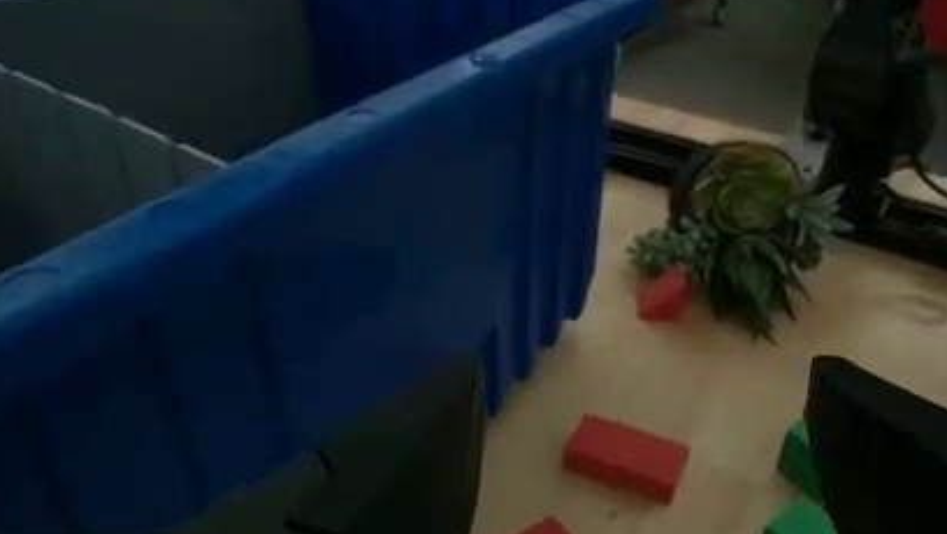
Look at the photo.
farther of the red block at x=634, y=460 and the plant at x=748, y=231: plant
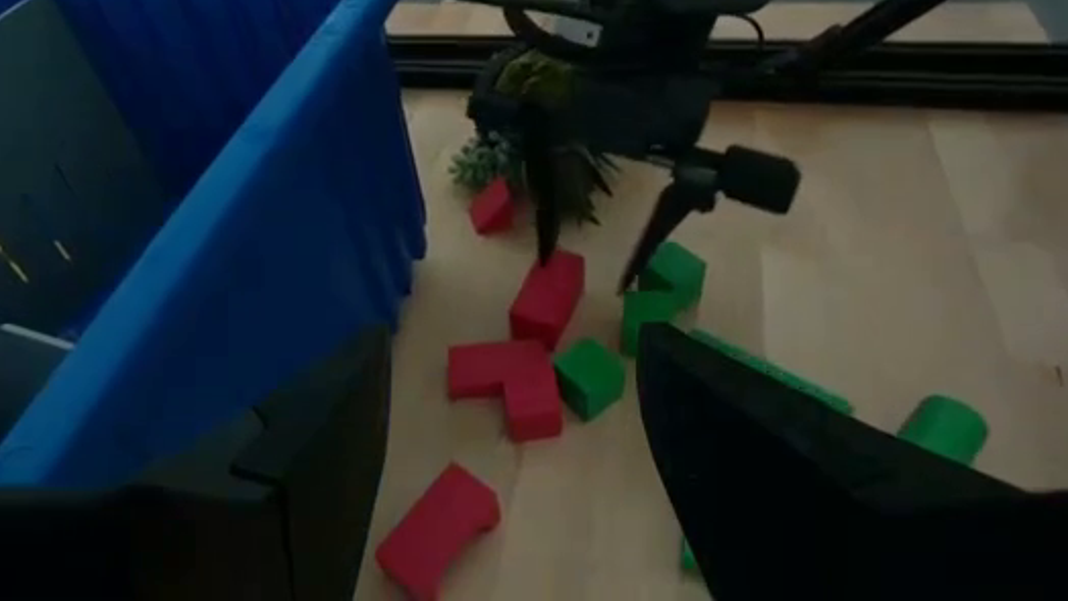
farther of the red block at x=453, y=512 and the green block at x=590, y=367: green block
